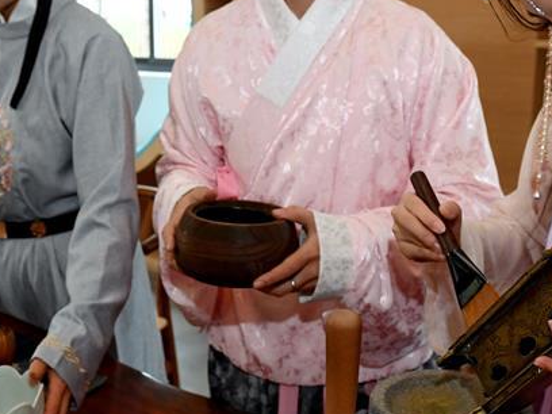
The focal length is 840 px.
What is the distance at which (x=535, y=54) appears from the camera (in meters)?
2.83

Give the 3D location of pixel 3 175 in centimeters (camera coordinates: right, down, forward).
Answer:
(-57, -7, 174)

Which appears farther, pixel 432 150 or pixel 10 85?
pixel 10 85

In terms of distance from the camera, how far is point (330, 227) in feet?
4.40

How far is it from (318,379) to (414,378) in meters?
0.58

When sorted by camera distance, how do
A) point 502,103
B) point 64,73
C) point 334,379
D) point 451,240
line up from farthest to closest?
point 502,103, point 64,73, point 451,240, point 334,379

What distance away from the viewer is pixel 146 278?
1.96m

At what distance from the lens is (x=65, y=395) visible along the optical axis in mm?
1257

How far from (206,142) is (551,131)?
628 mm

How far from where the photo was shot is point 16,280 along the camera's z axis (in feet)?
5.97

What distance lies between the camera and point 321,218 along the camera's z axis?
4.39ft

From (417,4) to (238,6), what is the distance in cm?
157

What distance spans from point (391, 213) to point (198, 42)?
0.56 meters

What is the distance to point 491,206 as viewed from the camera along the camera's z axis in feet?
4.60

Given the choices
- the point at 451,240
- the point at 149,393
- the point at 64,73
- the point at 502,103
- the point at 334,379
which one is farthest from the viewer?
the point at 502,103

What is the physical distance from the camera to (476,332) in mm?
952

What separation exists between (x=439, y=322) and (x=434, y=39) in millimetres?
513

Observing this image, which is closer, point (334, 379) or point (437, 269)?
point (334, 379)

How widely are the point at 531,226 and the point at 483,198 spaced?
11cm

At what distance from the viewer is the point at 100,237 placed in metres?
1.48

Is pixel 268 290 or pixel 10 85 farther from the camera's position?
pixel 10 85

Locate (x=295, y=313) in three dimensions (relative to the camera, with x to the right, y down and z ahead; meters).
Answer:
(0.03, 0.19, 1.54)

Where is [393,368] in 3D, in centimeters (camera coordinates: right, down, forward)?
(21, 29, 156)
